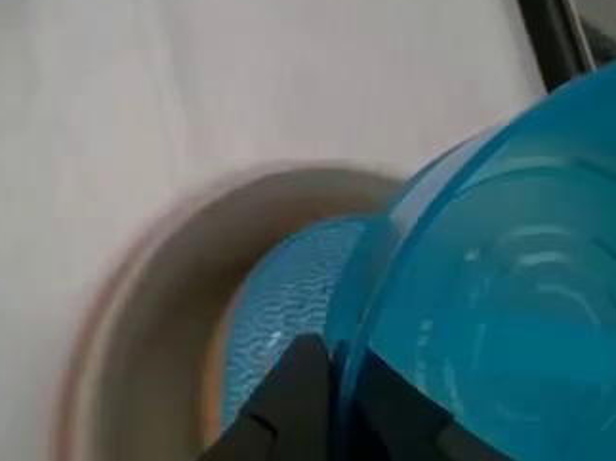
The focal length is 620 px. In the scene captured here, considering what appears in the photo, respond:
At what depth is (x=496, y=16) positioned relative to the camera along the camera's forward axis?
432mm

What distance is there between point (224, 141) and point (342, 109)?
0.248ft

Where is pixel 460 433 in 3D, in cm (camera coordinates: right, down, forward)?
(1.7, 2.3, 7.0)

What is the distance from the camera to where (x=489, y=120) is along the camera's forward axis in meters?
0.395

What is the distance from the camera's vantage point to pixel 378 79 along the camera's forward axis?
37.6cm

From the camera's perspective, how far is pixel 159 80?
323 millimetres

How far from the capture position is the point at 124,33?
1.071 ft

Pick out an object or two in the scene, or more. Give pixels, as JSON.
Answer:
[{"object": "light blue bowl", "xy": [269, 320]}]

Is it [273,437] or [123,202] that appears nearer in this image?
[273,437]

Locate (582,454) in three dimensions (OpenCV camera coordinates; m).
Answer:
(0.063, 0.052, 0.144)

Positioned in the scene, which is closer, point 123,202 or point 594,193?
point 594,193

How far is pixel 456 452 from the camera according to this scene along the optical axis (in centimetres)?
6.6

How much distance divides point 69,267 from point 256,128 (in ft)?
0.405

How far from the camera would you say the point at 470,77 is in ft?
1.323

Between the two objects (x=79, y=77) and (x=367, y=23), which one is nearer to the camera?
(x=79, y=77)

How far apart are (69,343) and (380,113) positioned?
0.215 metres

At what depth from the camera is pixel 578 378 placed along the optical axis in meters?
0.142

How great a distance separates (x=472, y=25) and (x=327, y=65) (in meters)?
0.118
